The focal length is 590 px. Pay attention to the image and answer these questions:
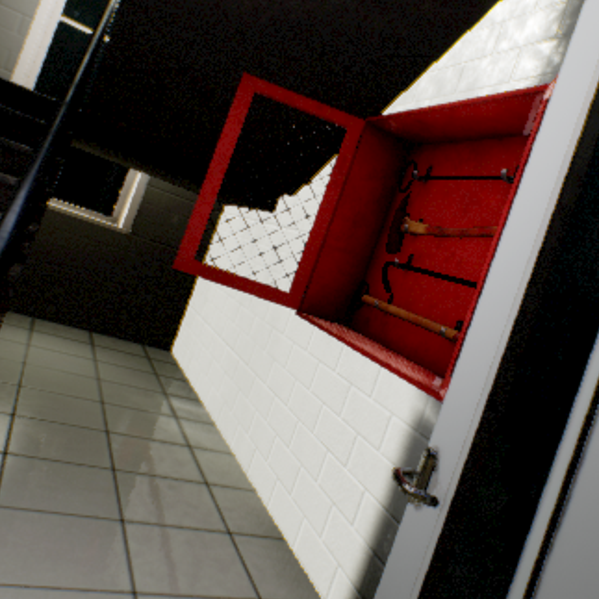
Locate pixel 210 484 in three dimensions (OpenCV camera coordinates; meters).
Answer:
(-0.47, 1.00, 3.37)

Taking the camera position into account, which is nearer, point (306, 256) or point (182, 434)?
point (306, 256)

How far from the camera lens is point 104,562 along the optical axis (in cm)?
238

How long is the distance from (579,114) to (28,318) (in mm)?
5460

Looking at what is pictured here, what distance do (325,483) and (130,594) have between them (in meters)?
0.96

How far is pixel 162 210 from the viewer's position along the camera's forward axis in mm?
5941

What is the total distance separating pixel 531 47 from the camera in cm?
236

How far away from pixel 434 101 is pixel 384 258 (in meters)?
0.86

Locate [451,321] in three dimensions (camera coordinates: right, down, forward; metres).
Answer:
(0.61, 0.09, 2.32)

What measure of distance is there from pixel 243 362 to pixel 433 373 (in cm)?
219

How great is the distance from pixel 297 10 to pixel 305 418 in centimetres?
209

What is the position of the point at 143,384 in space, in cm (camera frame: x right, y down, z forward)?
(-118, 65, 479)

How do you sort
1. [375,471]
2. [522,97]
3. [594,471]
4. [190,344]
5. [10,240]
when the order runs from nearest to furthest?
1. [594,471]
2. [10,240]
3. [522,97]
4. [375,471]
5. [190,344]

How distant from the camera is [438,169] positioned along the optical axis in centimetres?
271

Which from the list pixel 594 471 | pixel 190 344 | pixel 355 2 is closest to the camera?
pixel 594 471

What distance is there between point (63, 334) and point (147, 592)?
3610 mm

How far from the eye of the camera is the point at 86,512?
8.82 ft

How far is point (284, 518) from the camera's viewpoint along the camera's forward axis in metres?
3.11

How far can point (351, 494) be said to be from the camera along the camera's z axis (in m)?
2.63

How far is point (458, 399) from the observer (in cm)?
123

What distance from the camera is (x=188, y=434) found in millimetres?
4029

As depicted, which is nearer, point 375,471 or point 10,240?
point 10,240

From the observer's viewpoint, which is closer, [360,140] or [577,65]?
[577,65]
